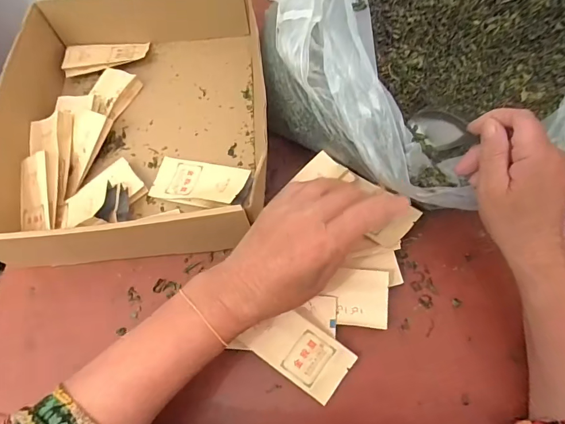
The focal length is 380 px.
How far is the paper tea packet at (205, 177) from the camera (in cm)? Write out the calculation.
Edge pixels: (156, 176), (241, 189)
Physical size ≈ 9.5 cm
Size in the image = sqrt((241 - 156)^2 + (189 - 176)^2) = 86 px
Distance from the camera = focal length * physical size / size in the image = 380 * 9.5 / 86 = 42.0 cm
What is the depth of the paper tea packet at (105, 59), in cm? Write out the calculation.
Edge pixels: (62, 63), (150, 44)
Physical size ≈ 12.0 cm
Size in the image = sqrt((150 - 62)^2 + (63 - 44)^2) = 90 px
Distance from the camera = focal length * physical size / size in the image = 380 * 12.0 / 90 = 50.7 cm
